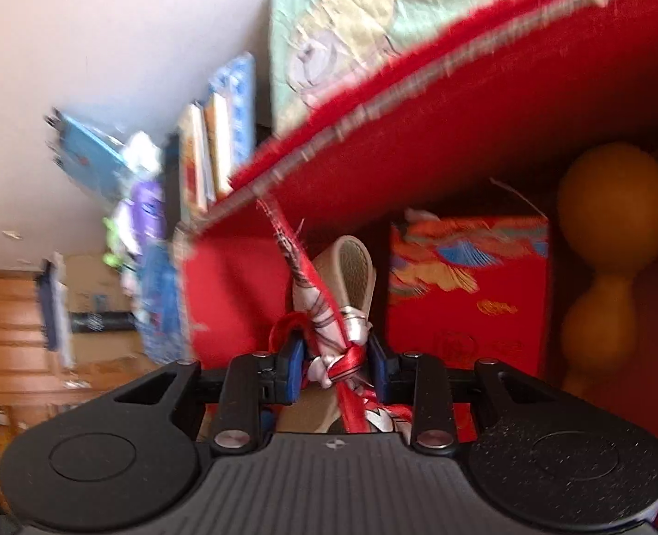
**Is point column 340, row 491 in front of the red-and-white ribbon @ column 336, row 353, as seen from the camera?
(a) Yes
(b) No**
a

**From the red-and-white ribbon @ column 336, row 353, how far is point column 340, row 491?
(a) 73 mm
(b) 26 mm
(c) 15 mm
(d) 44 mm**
a

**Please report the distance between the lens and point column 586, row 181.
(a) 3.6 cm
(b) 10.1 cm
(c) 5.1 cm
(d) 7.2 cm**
b

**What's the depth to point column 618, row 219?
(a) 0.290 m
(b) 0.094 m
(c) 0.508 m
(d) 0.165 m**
b

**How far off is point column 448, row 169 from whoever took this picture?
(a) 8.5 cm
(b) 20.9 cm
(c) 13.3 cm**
c

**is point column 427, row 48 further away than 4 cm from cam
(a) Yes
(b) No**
a

